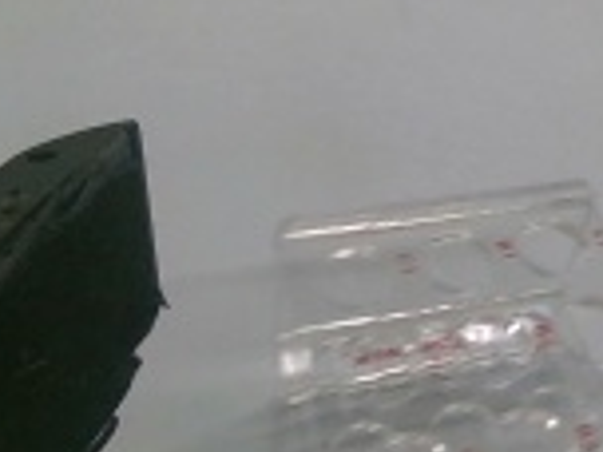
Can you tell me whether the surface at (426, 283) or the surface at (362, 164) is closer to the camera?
surface at (426, 283)
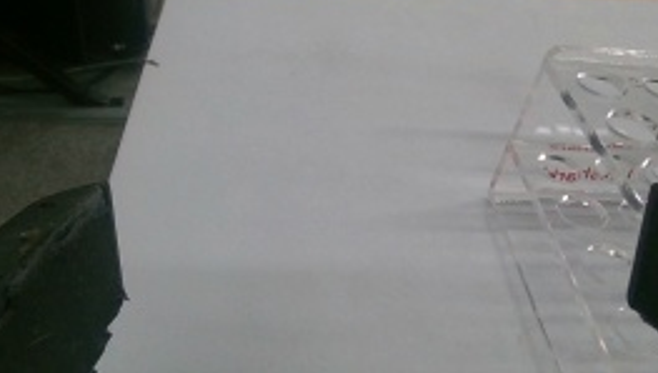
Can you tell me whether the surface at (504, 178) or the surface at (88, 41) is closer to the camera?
surface at (504, 178)
